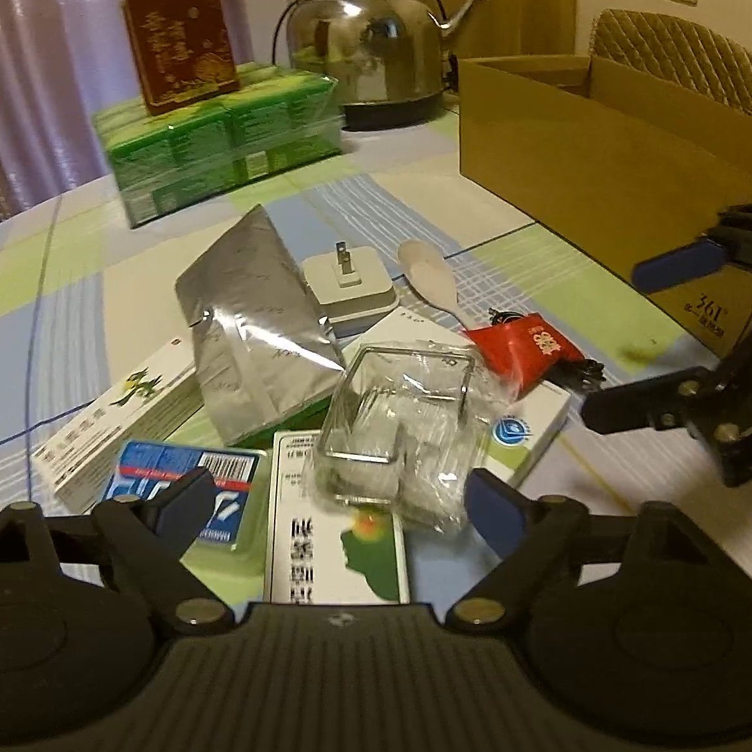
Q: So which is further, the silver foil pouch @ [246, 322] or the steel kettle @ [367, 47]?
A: Probably the steel kettle.
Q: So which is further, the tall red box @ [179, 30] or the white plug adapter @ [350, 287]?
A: Probably the tall red box.
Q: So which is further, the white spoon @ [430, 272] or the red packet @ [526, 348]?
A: Probably the white spoon.
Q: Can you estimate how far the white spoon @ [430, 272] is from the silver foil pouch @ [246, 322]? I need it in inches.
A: It comes to 5.8 in.
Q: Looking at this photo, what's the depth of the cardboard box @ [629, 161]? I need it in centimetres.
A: The cardboard box @ [629, 161] sits about 27.2 cm away.
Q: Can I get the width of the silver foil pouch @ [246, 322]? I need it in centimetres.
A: Something like 7.8 cm.
